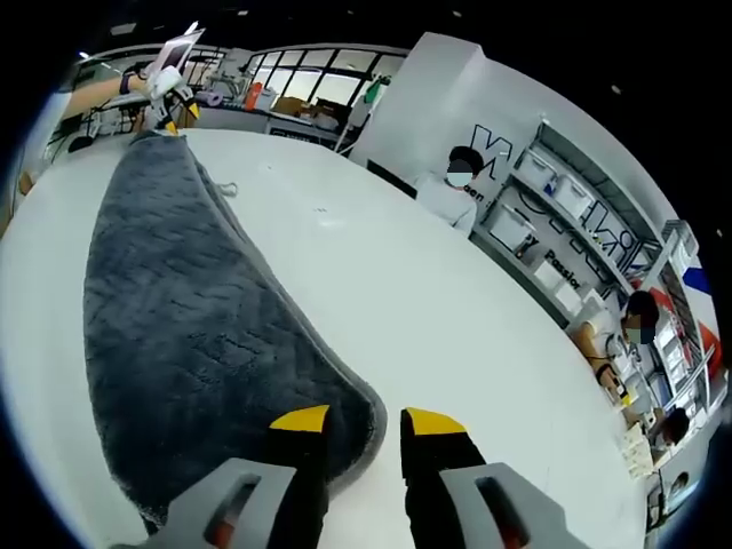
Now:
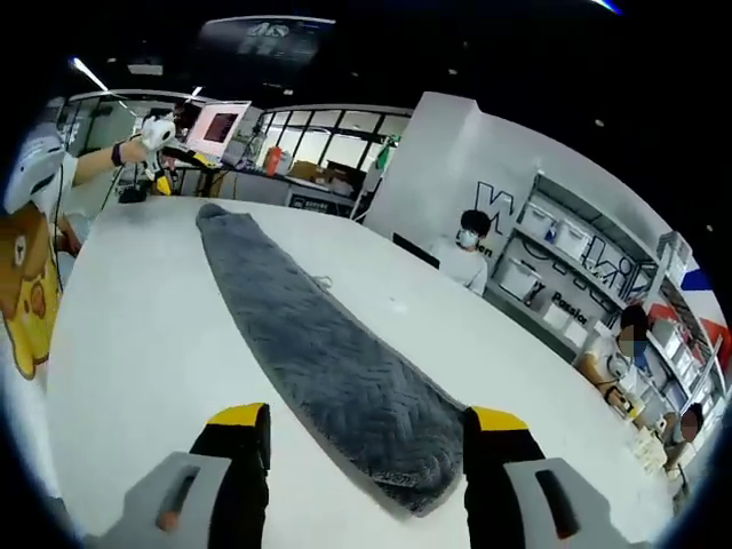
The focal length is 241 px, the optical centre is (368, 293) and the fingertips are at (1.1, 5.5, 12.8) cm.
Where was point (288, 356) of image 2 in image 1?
[103, 272]
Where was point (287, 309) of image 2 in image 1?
[151, 217]
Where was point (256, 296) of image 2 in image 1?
[121, 205]
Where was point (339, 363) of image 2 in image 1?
[160, 281]
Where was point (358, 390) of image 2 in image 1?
[161, 324]
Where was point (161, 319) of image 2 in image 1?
out of view
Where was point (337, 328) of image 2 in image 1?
[196, 236]
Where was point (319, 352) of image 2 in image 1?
[141, 265]
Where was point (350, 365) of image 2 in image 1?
[174, 285]
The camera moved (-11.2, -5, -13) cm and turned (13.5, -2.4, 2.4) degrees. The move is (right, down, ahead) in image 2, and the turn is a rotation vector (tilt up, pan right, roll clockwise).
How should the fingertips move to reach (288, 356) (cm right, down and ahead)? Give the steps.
In image 1: (103, 272)
Lens distortion: too large to triangulate
Estimated depth ≈ 23.6 cm
Right of the camera ≈ -8.3 cm
Down from the camera ≈ 6.5 cm
Offset = (right, down, depth) - fingertips = (-8.3, 6.5, 23.6) - (1.1, 5.5, 12.8) = (-9.4, 1.0, 10.8) cm
Between the fingers? no
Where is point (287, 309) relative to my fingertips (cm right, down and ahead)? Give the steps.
In image 1: (151, 217)
Lens distortion: too large to triangulate
Estimated depth ≈ 31.2 cm
Right of the camera ≈ -10.9 cm
Down from the camera ≈ 2.1 cm
Offset = (right, down, depth) - fingertips = (-10.9, 2.1, 31.2) - (1.1, 5.5, 12.8) = (-12.0, -3.4, 18.4) cm
Between the fingers? no
